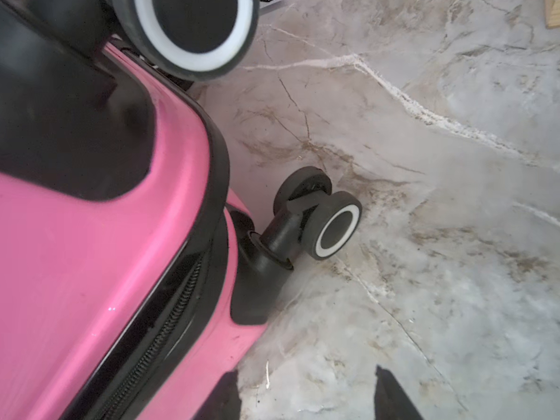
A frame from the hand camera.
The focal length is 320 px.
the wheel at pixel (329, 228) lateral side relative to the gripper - right
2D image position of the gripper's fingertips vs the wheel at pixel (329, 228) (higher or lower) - lower
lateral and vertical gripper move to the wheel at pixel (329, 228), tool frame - right by 15mm, then down by 28mm
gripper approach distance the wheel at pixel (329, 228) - 138mm
